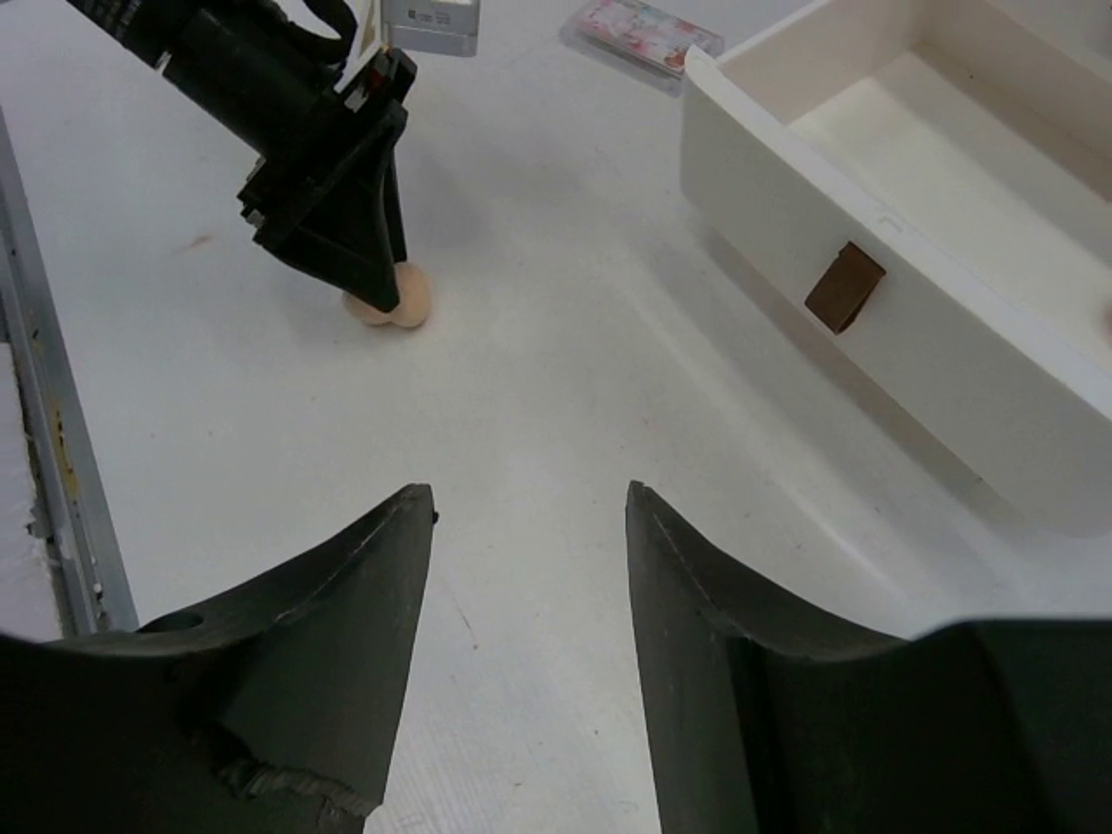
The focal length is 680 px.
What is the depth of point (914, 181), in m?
0.351
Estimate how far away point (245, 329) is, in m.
0.449
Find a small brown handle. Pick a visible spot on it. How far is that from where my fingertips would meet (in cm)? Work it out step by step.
Where the fingertips would meet: pixel (527, 503), depth ≈ 14.9 cm
Small brown handle: pixel (852, 278), depth ≈ 27.9 cm
Ahead = object depth − fingertip depth = 27.9 − 14.9 = 13.0 cm
Right of the fingertips ≈ 12.8 cm
Down from the fingertips ≈ -7.8 cm
Distance = √(ahead² + right² + down²) = √(13.0² + 12.8² + (-7.8)²) = 19.8 cm
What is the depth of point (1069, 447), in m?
0.242
